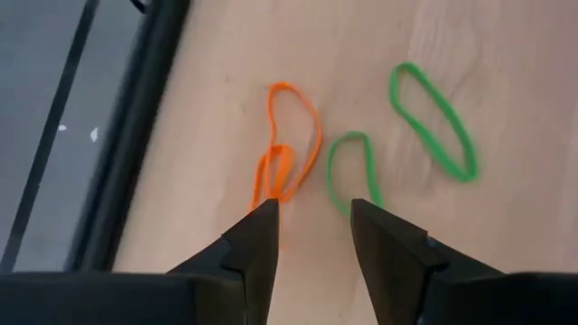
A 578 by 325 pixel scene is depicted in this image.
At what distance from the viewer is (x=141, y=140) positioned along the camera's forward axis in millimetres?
200

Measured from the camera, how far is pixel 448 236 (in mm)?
161

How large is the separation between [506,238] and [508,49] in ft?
0.352

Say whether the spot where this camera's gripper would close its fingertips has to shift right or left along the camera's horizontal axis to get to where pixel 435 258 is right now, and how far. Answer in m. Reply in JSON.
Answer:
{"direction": "right", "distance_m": 0.021}

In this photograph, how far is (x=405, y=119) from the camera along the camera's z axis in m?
0.173

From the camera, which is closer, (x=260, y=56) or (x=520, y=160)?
(x=520, y=160)

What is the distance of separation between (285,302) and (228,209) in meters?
0.067

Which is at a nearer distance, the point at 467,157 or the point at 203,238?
the point at 467,157

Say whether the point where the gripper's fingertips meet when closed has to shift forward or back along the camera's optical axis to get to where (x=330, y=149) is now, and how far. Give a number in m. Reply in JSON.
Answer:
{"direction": "forward", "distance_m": 0.070}

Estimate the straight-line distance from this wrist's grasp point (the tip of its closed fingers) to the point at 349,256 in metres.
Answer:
0.074

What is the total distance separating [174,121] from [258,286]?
16.6 cm

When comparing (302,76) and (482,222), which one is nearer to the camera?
(482,222)

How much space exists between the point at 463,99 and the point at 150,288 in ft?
0.606

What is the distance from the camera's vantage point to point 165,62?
20.4cm

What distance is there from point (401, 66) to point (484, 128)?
5.9cm

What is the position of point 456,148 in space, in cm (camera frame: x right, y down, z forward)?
(9.4, -1.0, 16.6)

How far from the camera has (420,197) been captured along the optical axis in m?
0.166

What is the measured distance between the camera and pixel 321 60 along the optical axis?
18.8 centimetres

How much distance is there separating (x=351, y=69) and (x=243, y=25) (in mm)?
82

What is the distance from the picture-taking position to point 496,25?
0.169m

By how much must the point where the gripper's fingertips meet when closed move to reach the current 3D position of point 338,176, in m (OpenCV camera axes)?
(0.018, -0.012, 0.067)

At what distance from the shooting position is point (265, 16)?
200mm

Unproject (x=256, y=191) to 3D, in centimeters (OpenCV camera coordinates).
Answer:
(-2.2, 1.7, 18.6)

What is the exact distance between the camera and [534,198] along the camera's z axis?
0.508ft

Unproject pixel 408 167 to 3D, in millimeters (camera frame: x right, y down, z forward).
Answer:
(68, 1, 170)
